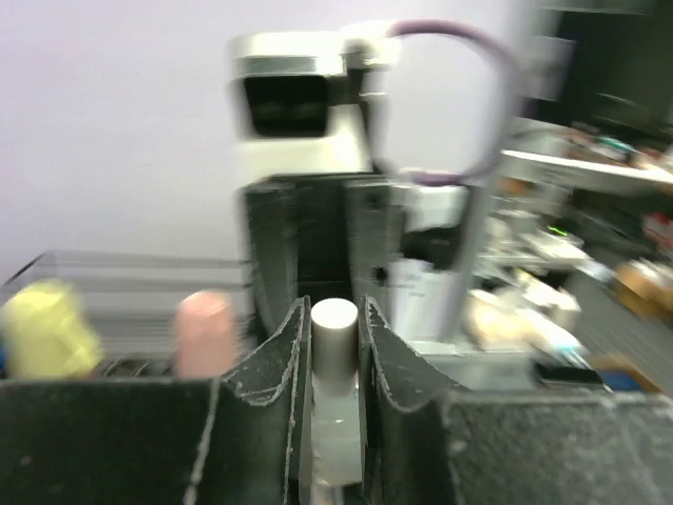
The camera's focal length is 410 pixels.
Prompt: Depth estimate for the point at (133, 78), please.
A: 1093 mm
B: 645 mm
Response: B: 645 mm

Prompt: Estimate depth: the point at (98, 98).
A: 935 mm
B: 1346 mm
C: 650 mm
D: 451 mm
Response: C: 650 mm

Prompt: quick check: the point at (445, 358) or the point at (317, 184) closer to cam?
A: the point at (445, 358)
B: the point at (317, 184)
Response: B: the point at (317, 184)

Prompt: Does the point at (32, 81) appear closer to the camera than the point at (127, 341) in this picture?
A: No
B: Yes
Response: B: Yes

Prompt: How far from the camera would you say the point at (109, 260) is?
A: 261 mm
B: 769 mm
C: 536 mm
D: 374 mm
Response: B: 769 mm

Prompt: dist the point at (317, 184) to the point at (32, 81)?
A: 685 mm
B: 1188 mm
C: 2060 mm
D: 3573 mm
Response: A: 685 mm

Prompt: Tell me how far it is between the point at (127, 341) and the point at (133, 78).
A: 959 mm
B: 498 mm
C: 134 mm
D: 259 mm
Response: B: 498 mm

